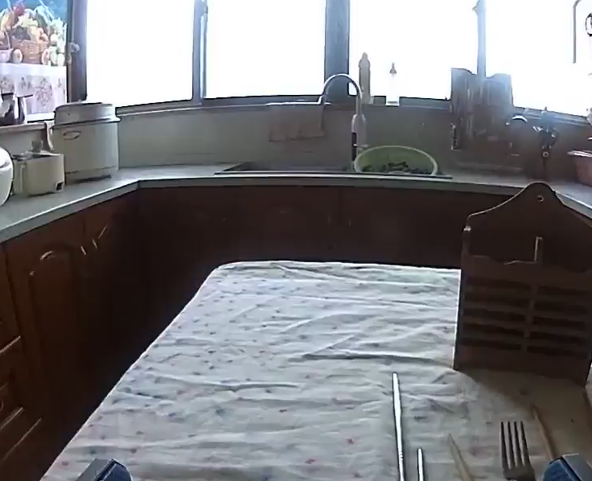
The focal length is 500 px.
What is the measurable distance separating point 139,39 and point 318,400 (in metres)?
2.39

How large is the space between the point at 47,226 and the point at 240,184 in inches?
25.72

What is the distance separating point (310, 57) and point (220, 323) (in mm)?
1931

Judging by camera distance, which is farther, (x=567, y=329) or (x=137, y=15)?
(x=137, y=15)

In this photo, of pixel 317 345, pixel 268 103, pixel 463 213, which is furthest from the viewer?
pixel 268 103

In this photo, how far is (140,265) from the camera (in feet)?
5.69

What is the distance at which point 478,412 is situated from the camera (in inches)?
14.97

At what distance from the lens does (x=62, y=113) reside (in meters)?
1.69

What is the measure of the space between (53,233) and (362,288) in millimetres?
909

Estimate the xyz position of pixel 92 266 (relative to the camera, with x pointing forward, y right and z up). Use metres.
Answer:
(1.411, -0.614, -0.063)

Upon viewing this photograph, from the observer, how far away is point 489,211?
47.9 cm

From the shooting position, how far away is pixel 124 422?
0.38 m

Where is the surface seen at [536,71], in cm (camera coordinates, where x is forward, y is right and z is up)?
(206.4, 110.1, 83.6)

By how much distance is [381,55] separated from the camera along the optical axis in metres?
2.17

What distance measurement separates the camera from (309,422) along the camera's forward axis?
1.239ft

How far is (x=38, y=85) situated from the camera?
2049mm

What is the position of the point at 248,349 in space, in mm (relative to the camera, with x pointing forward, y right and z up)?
(510, -51, -113)

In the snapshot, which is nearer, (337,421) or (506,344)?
(337,421)

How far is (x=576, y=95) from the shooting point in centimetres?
203.3

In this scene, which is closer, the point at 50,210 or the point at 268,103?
the point at 50,210

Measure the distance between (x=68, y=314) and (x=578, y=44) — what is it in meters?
2.16

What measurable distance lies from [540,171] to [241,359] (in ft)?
5.74

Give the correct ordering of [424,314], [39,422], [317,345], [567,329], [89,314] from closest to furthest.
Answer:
[567,329] < [317,345] < [424,314] < [39,422] < [89,314]
